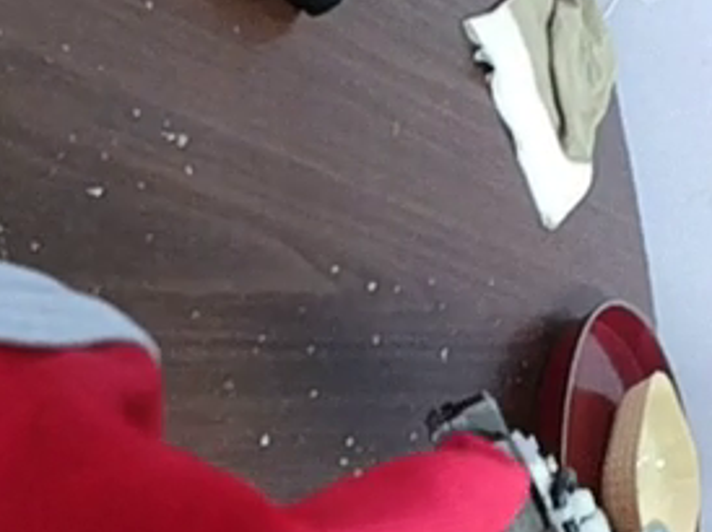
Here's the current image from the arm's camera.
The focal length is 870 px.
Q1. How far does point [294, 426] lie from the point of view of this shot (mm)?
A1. 353 mm.

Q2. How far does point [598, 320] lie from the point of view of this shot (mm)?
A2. 632 mm.

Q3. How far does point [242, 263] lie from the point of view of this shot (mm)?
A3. 350 mm.

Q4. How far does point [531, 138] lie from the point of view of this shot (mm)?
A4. 610 mm.

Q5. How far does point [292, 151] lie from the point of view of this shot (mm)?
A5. 394 mm.

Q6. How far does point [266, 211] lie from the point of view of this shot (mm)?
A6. 370 mm.

